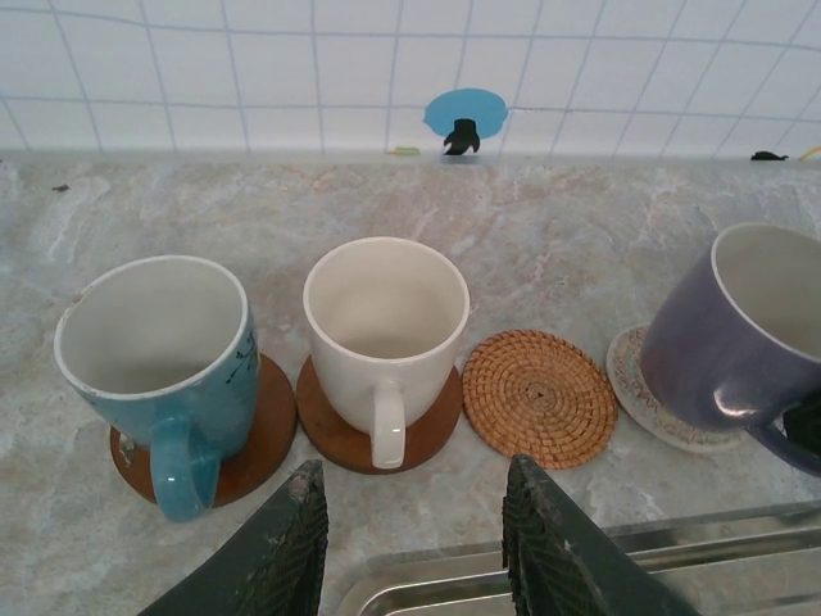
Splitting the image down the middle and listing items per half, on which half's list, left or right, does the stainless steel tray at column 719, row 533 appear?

Right.

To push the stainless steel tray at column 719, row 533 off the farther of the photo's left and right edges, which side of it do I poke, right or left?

Right.

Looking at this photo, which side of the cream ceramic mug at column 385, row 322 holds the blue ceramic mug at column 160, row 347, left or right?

Left.

